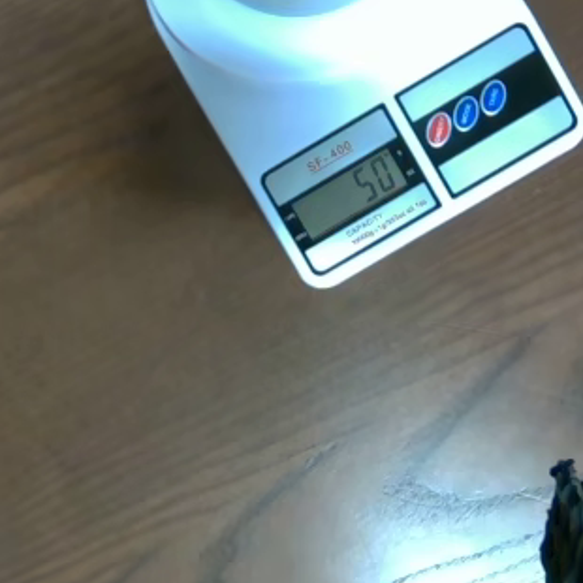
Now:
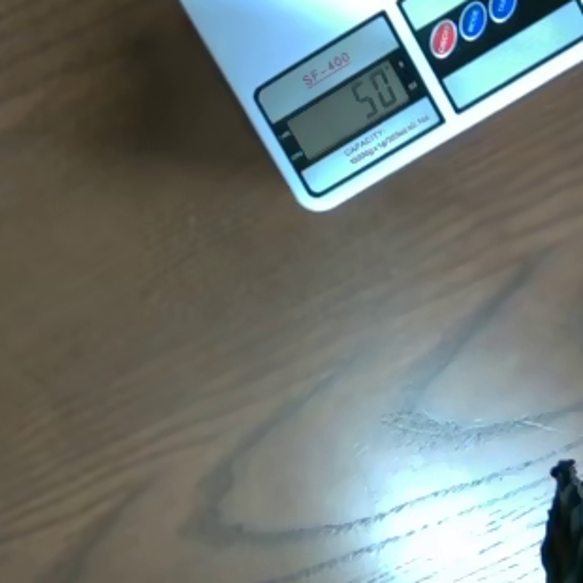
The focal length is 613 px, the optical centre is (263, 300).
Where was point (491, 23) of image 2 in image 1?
[483, 116]
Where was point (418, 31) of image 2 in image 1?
[415, 122]
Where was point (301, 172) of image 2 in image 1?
[305, 251]
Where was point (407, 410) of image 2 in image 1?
[408, 482]
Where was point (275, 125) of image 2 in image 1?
[281, 207]
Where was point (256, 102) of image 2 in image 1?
[263, 186]
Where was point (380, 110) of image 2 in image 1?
[380, 194]
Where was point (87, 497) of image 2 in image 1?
[92, 565]
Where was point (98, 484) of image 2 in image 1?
[104, 552]
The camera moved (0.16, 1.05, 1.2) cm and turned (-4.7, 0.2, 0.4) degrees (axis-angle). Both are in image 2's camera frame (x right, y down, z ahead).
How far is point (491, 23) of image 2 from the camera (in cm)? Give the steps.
Same point in image 1: (483, 116)
Lens distortion: small
With the camera's turn undone = (483, 116) rotated by (4.7, -0.2, -0.4) degrees = (485, 58)
Disparity in y = 58 - 23 = 35 px
Pixels from centre = 58 - 300 = -242 px
Depth = (focal length × move down - pixels from centre × move ahead) / disparity = (613 × 1.05 - (-242) × 1.2) / 35 = (643.65 - (-290.4)) / 35 = 934.05 / 35 = 26.7 cm
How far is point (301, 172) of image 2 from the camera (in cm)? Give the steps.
Same point in image 1: (305, 251)
Lens distortion: small
With the camera's turn undone = (305, 251) rotated by (4.7, -0.2, -0.4) degrees = (303, 200)
Disparity in y = 200 - 172 = 28 px
Pixels from centre = 200 - 300 = -100 px
Depth = (focal length × move down - pixels from centre × move ahead) / disparity = (613 × 1.05 - (-100) × 1.2) / 28 = (643.65 - (-120)) / 28 = 763.65 / 28 = 27.3 cm
